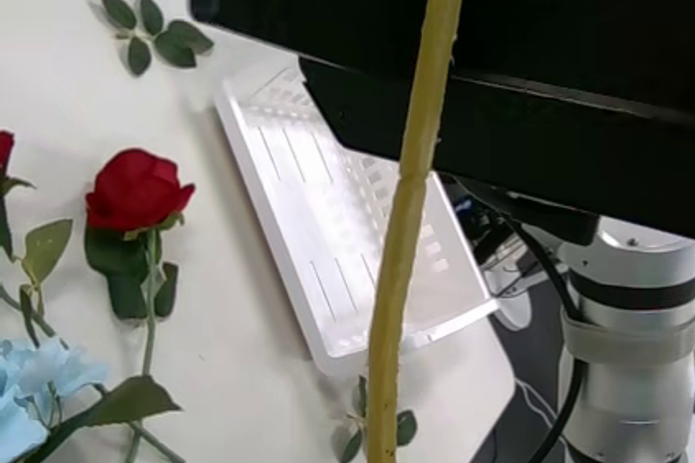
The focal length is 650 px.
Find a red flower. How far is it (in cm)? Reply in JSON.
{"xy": [132, 190], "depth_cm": 51.3}
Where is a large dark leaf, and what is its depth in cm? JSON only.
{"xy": [135, 399], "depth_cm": 41.9}
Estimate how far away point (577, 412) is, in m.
0.36
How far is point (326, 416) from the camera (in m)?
0.67
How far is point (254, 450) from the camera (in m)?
0.57
